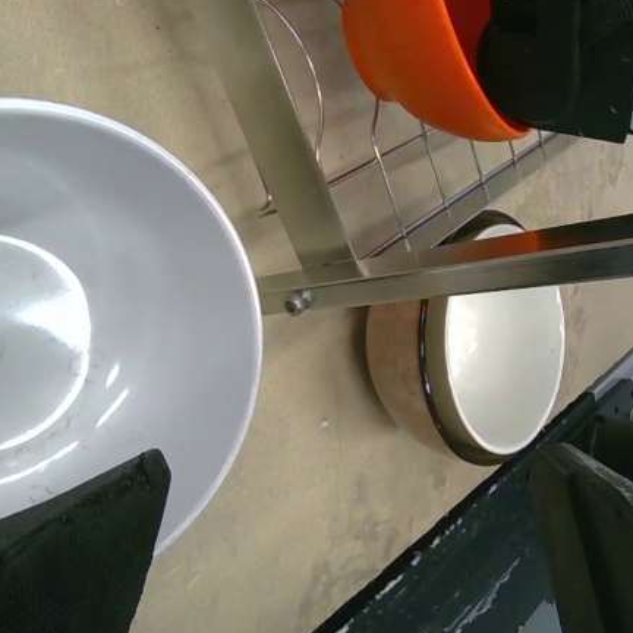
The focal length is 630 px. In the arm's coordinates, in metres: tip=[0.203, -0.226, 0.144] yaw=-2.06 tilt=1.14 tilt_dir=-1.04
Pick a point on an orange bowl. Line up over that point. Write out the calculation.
Orange bowl: at (412, 31)
Where the gripper would land: (247, 446)
Offset right in the image: about 0.061 m
Offset up in the image: about 0.145 m
Image right, in the arm's axes = (cos(yaw), sin(yaw)) = (cos(-2.06), sin(-2.06)) = (-0.470, -0.883)
Image up, in the arm's axes = (-sin(yaw), cos(yaw)) = (0.883, -0.470)
Move = offset right * image right + offset up * image up = 0.061 * (-0.470, -0.883) + 0.145 * (0.883, -0.470) = (0.099, -0.122) m
Target = tip + move = (0.203, -0.226) + (0.099, -0.122) = (0.302, -0.348) m
Length of the move = sqrt(0.099^2 + (-0.122)^2) = 0.157 m
Lined up to begin with (within 0.02 m)? 0.157 >= 0.02, so no
